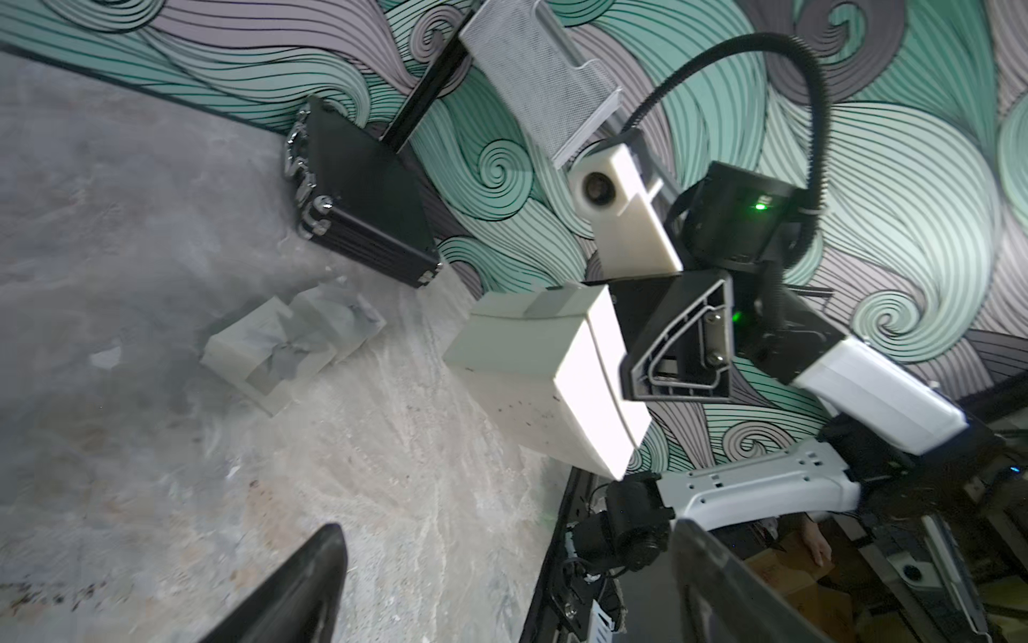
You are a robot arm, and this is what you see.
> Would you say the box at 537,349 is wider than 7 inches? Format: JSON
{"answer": false}
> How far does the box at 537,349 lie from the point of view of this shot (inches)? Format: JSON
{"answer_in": 5.9}
